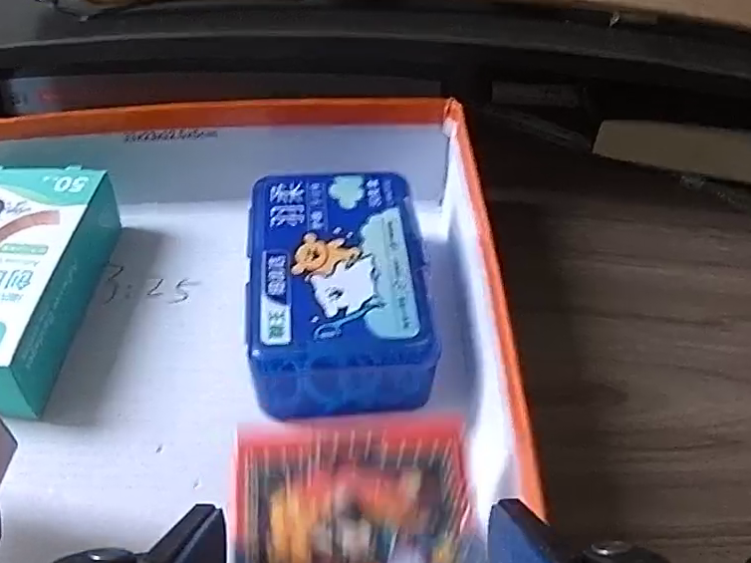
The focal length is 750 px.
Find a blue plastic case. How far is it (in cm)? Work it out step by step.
Pixel: (340, 309)
Endpoints: (247, 297), (426, 293)
Size in pixels = √((426 - 247)² + (297 - 293)²) = 179 px
Real size ≈ 5.7 cm
Distance = focal length × real size / size in pixels = 750 × 5.7 / 179 = 23.9 cm
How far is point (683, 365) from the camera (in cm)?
25.9
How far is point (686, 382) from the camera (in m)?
0.254
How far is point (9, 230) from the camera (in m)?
0.257
